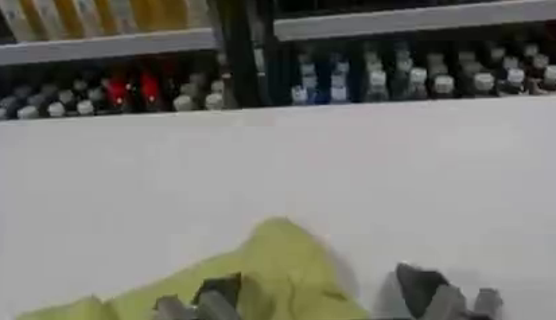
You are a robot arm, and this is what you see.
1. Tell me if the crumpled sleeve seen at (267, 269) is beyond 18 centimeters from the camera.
yes
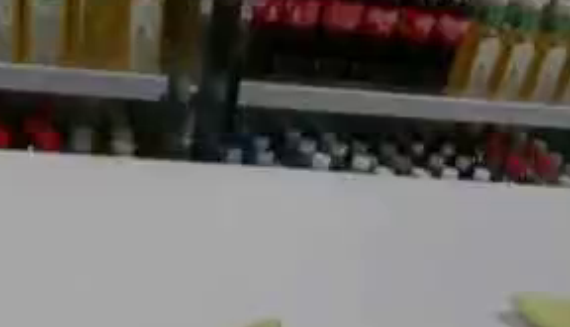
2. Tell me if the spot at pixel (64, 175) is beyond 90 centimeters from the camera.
no
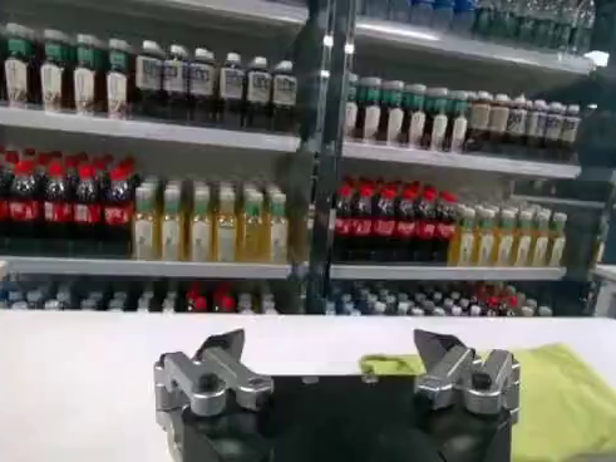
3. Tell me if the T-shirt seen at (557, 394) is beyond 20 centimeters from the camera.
yes
